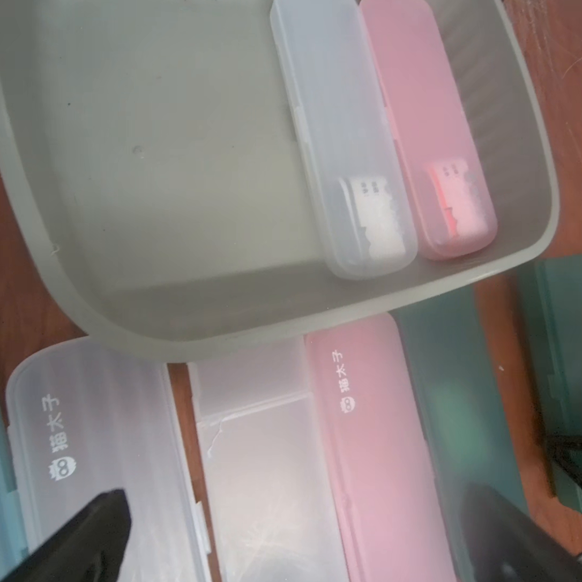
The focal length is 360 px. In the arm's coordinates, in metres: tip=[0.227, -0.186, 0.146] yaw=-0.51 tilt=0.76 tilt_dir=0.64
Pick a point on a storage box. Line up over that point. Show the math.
Storage box: at (129, 71)
Spot straight below the gripper: (221, 433)
Error right in the image ~ -0.066 m
Error up in the image ~ 0.208 m
Image right, in the arm's axes = (cos(yaw), sin(yaw)) = (cos(-0.51), sin(-0.51)) = (0.873, -0.488)
Image up, in the arm's axes = (-sin(yaw), cos(yaw)) = (0.488, 0.873)
Move = error right * image right + error up * image up = -0.066 * (0.873, -0.488) + 0.208 * (0.488, 0.873) = (0.044, 0.214) m
Goal = tip + move = (0.227, -0.186) + (0.044, 0.214) = (0.271, 0.028) m
Length of the move = sqrt(0.044**2 + 0.214**2) = 0.218 m
Lined up to begin with (within 0.02 m)? 0.218 >= 0.02, so no
